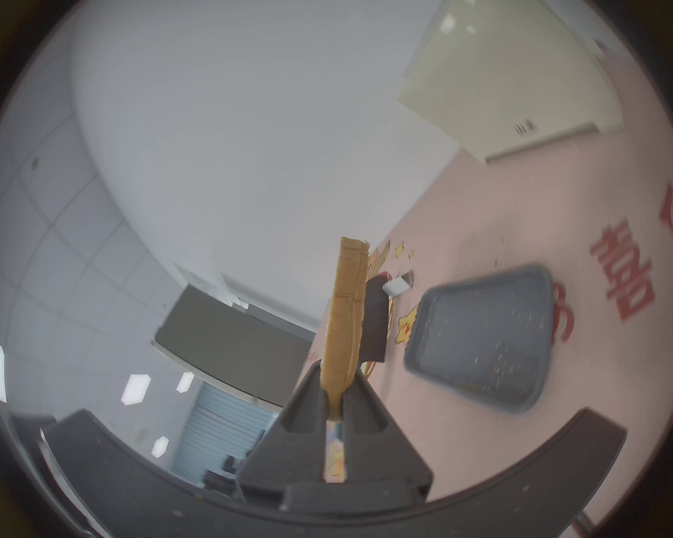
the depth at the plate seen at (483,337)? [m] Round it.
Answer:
0.12 m
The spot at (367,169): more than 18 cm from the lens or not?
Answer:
Yes
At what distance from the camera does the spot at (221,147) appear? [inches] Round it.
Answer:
16 in
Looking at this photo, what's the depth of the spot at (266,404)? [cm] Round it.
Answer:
93 cm
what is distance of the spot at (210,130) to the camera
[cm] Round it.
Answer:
36 cm
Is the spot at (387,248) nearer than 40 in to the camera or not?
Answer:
Yes
